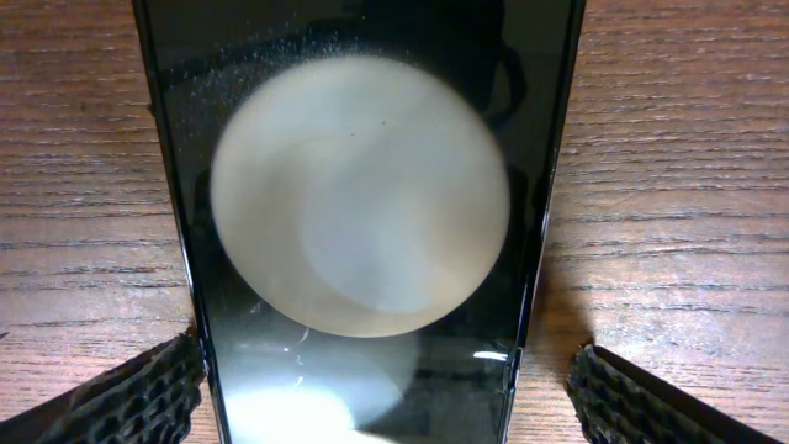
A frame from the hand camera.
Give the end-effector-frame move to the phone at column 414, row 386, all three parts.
Go 0.6 cm to the right, 0.8 cm down and 0.1 cm forward.
